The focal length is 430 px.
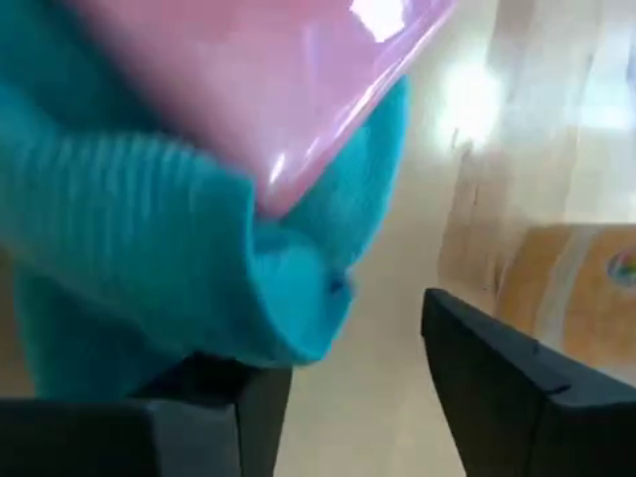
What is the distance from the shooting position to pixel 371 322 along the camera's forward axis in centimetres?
15.4

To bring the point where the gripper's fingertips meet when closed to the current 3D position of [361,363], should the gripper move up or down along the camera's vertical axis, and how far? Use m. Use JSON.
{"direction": "down", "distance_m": 0.025}

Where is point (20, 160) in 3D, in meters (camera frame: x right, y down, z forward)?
(-0.043, -0.011, 0.063)

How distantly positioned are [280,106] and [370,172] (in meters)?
0.031

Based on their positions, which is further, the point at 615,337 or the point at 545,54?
the point at 545,54

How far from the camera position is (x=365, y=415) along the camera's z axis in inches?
6.07

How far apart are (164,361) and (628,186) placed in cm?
31.5

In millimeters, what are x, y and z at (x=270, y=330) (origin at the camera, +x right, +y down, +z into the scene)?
(-7, 14, 67)

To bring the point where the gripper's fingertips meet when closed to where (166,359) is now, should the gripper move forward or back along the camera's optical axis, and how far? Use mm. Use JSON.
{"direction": "back", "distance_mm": 29}

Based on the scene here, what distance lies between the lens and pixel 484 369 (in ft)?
0.242

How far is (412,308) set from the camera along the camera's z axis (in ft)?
0.543

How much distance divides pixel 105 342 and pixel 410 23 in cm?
8.8

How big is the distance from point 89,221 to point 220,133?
0.075 ft

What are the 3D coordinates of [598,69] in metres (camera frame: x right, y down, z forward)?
(0.164, -0.099, 0.247)

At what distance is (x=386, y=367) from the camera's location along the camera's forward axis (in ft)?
0.522

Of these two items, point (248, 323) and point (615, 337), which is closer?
point (248, 323)

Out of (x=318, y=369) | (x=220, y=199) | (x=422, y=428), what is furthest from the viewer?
(x=422, y=428)

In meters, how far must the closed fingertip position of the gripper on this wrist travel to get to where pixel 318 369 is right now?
0.042

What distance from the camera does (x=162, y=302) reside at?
0.065 m

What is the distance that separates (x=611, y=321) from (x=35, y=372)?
0.173m

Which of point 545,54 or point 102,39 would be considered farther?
point 545,54

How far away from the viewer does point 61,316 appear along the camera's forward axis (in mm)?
82

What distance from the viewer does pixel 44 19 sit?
6.5 centimetres

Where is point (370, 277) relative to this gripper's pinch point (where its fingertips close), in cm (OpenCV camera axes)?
(0.5, -0.5, 4.3)

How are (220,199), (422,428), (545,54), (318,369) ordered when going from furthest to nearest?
(545,54), (422,428), (318,369), (220,199)

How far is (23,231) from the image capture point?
64 mm

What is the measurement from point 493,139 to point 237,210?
0.162 metres
